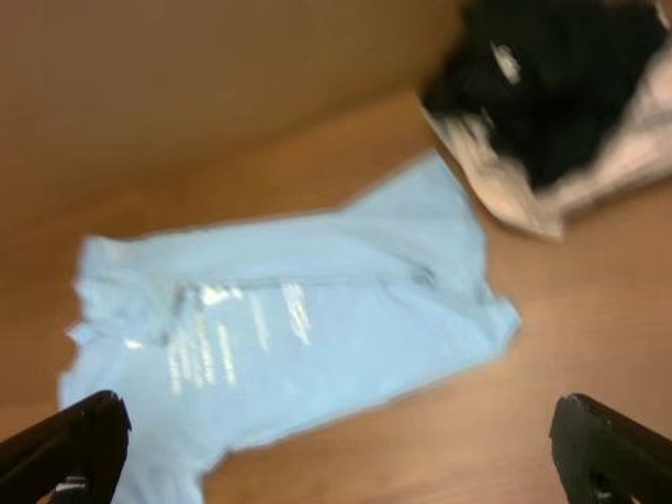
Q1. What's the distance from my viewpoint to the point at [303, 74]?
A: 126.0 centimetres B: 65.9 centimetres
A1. B

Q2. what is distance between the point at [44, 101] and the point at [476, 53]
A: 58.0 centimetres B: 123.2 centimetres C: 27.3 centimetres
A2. A

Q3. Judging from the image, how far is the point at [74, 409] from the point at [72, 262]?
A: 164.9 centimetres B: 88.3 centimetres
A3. B

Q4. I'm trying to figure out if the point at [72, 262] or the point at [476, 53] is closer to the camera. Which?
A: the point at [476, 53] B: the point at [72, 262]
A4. A

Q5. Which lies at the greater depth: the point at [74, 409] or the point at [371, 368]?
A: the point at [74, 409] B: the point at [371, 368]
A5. B

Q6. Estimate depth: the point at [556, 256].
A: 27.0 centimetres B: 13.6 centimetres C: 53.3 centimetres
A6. C

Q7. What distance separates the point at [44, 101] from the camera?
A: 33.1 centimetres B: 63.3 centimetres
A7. B

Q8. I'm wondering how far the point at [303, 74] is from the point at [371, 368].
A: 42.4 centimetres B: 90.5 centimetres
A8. A

